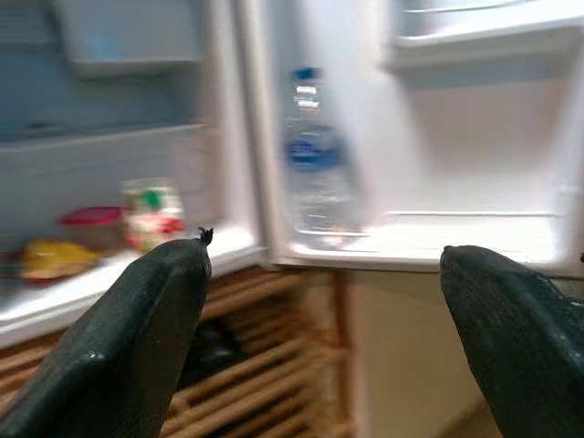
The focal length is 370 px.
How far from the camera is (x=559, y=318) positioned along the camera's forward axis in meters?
0.06

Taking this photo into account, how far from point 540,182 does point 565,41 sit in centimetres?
13.5

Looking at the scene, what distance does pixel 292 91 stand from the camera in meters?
0.42

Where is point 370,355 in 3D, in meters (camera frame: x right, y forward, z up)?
(0.145, 0.692, -0.254)

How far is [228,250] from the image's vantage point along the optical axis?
579mm

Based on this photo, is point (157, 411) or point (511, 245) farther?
point (511, 245)

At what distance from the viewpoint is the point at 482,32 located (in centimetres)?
34.7

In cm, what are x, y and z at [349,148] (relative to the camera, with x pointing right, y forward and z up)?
(6.8, 44.6, 8.7)

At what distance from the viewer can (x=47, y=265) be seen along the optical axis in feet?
1.63

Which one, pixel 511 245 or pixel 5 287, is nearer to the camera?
pixel 511 245

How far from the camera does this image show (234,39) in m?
0.51

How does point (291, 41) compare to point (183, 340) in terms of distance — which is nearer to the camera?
point (183, 340)

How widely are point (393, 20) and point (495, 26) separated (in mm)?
93

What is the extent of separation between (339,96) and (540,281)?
1.291 feet

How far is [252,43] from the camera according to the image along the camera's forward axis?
1.343 ft

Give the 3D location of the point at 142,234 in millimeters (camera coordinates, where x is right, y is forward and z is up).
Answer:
(-224, 549, -22)

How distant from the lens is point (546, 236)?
37.4cm

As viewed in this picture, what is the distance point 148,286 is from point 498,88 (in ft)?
1.38

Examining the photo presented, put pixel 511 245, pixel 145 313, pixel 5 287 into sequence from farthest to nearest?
1. pixel 5 287
2. pixel 511 245
3. pixel 145 313

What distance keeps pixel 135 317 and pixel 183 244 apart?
0.095ft

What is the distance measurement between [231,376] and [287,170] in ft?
1.29

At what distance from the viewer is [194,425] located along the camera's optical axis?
567 mm

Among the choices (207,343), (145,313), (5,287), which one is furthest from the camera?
(207,343)
